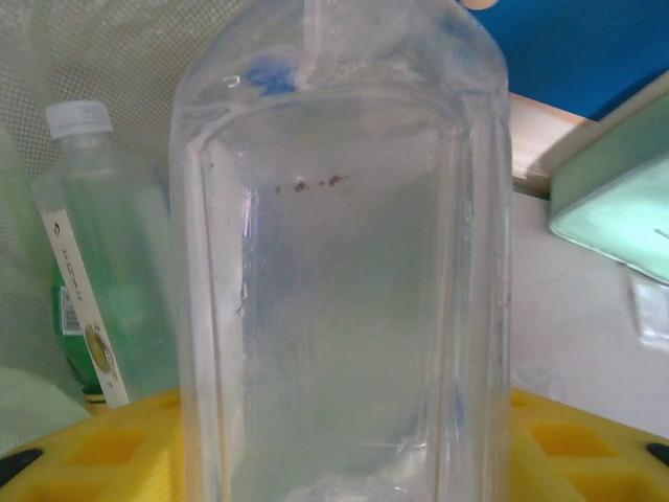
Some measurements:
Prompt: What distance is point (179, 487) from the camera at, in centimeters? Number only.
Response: 6.9

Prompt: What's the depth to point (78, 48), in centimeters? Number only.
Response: 20.4

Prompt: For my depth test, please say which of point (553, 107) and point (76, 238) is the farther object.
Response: point (553, 107)

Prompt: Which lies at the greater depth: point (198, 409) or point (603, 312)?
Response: point (603, 312)

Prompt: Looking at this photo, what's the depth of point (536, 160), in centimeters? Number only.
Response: 57.4

